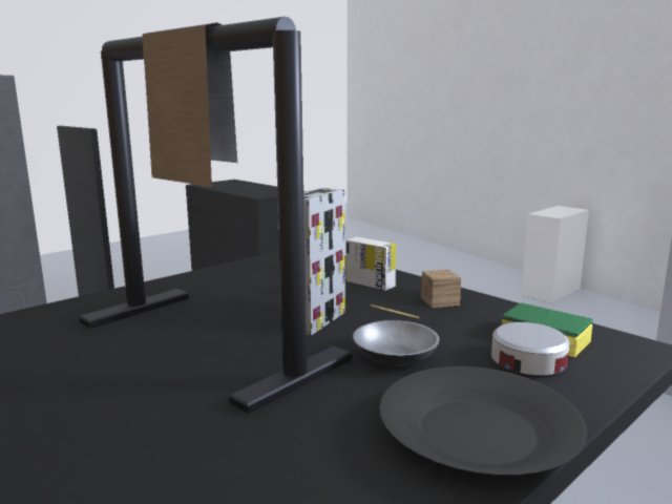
range to pixel [195, 413]: 568 millimeters
range to the cube located at [440, 288]: 845 millimeters
range to the plate located at [483, 420]: 546 millimeters
